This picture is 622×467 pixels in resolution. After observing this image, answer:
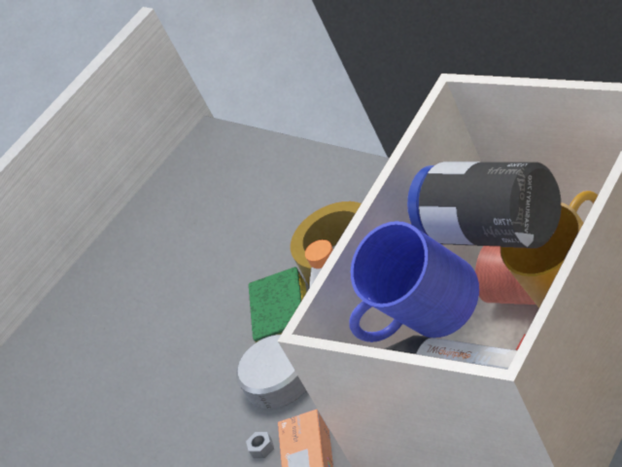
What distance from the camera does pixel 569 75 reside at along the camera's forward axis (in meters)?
2.29

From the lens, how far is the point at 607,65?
2.22m

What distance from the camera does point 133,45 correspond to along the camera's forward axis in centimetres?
226.1

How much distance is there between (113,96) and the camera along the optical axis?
225.4cm

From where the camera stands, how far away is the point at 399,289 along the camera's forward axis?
173.1cm

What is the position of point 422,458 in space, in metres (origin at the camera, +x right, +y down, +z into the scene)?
(0.110, 0.223, 1.725)

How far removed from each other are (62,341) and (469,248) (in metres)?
0.54

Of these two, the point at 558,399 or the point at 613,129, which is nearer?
the point at 558,399

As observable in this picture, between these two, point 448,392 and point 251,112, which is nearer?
point 448,392

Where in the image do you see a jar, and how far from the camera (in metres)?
[486,203], 1.694 metres

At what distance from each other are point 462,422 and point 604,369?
0.16 metres

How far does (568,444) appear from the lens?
5.356ft

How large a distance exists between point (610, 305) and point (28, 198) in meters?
0.82

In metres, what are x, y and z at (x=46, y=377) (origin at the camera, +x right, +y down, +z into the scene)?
(-0.323, 0.176, 2.124)

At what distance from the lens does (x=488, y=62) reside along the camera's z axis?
7.795 feet

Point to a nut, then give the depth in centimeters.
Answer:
(258, 441), 190.6 centimeters

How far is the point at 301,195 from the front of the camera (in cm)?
218.4

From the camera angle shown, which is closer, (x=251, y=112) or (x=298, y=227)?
(x=298, y=227)

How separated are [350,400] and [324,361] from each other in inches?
2.32
